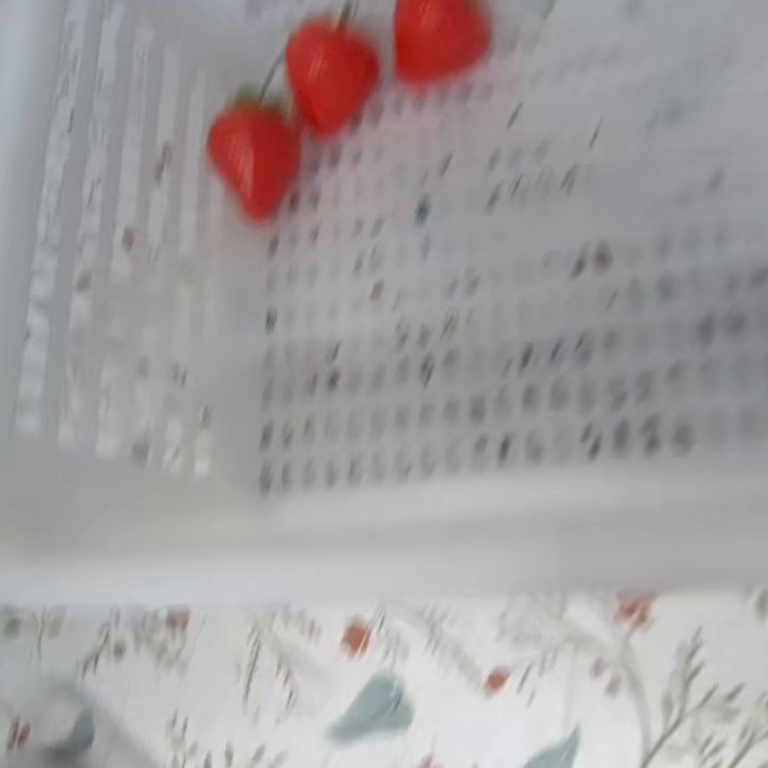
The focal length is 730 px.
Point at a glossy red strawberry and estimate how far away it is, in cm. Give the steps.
Pixel: (437, 23)
Endpoints: (394, 24), (490, 24)
Size in the image = 490 − 394 = 96 px
Real size ≈ 3.6 cm
Depth = focal length × real size / size in the image = 730 × 3.6 / 96 = 27.4 cm
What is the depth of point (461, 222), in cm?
28.5
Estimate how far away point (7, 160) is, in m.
0.22
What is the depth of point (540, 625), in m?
0.24
